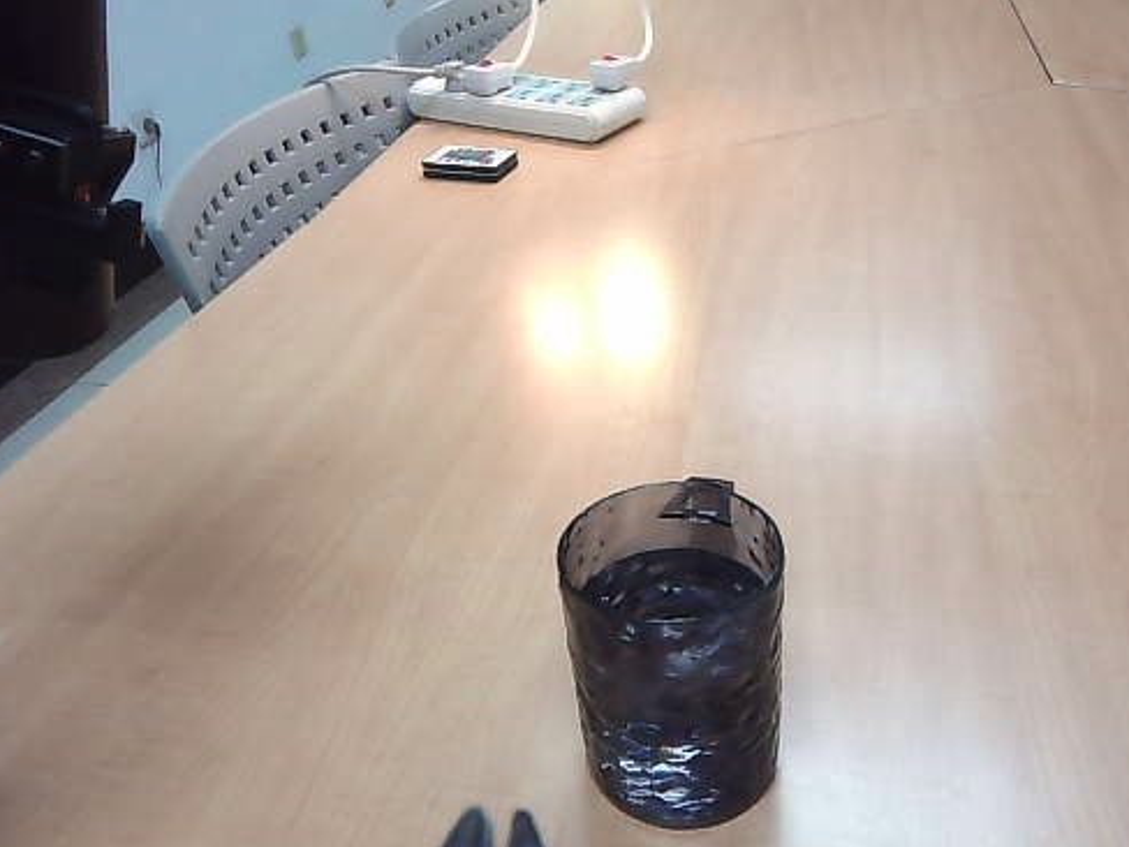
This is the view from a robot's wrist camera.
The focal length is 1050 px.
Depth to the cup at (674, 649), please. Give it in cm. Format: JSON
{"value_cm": 33.2}
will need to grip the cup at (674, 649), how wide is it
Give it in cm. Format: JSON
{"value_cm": 7.1}
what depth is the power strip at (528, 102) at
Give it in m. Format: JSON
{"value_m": 1.126}
